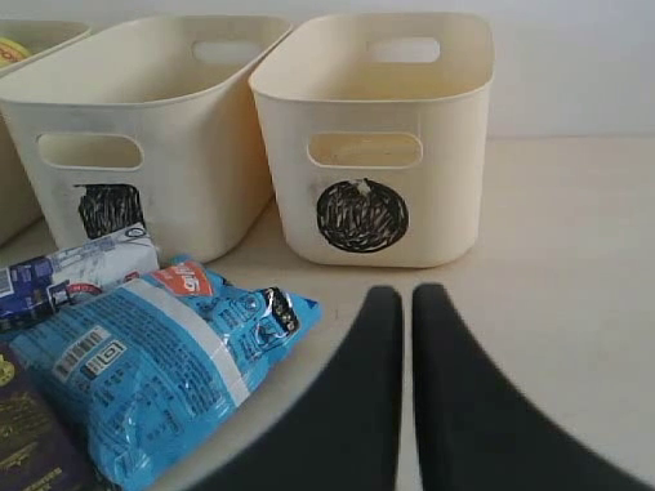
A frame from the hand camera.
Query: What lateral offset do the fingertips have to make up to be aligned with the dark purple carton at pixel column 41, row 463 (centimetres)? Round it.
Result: 17 centimetres left.
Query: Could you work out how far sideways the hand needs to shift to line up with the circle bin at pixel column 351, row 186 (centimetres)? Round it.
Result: 4 centimetres left.
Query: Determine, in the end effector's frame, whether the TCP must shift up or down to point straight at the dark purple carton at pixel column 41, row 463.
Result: Down.
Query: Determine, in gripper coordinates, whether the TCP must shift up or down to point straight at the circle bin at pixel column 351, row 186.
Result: Down.
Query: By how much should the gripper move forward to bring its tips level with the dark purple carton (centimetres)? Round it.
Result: Roughly 13 centimetres.
